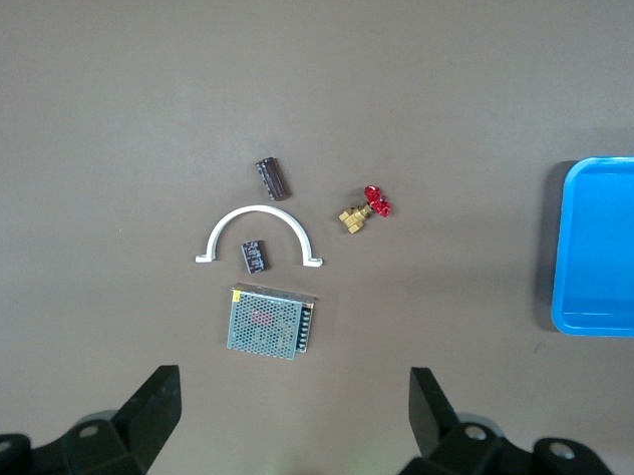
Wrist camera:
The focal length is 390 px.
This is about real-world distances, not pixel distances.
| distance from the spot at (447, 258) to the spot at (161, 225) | 463 mm. |
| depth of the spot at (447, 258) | 604 mm. |
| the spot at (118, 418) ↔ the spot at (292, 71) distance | 554 mm. |
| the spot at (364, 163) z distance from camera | 593 mm. |
